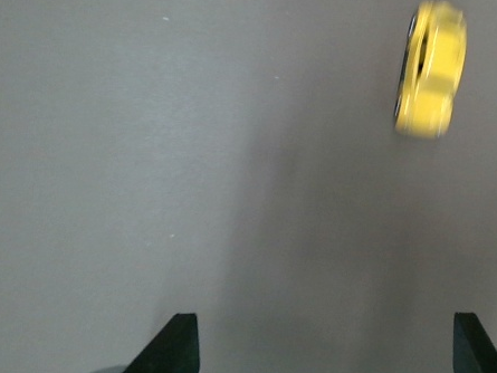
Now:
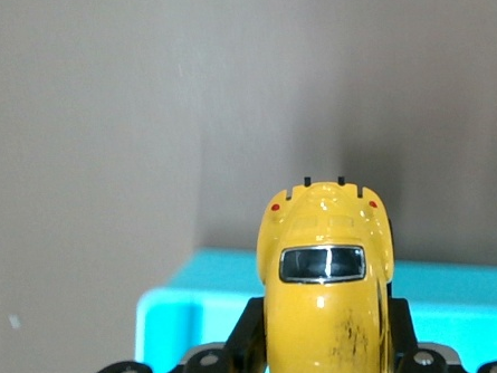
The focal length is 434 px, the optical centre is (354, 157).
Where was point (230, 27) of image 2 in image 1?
[212, 207]
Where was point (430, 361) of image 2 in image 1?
on the gripper
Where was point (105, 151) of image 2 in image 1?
[51, 311]
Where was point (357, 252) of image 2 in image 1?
out of view
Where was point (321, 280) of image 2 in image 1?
out of view
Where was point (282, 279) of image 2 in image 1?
moved
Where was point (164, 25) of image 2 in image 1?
[146, 196]
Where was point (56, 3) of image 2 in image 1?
[38, 161]
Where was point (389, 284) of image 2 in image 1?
moved
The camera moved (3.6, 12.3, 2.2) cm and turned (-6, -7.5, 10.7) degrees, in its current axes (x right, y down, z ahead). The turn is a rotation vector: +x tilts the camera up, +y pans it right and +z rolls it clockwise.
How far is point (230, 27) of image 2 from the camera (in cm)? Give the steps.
Same point in image 1: (212, 207)
Lens distortion: small
With the camera's turn undone = (212, 207) rotated by (6, 7.5, -10.7) degrees = (280, 180)
Parallax in y = 180 - 27 = 153 px
Pixels from centre = 180 - 157 = 23 px
Depth = (focal length · move down - pixels from centre · move ahead) / parallax = (434 · 12.3 - 23 · 2.2) / 153 = (5338.2 - 50.6) / 153 = 5287.6 / 153 = 34.6 cm
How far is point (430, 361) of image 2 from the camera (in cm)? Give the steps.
Same point in image 1: it moves with the camera, so can't triangulate
Estimated depth ≈ 11.4 cm
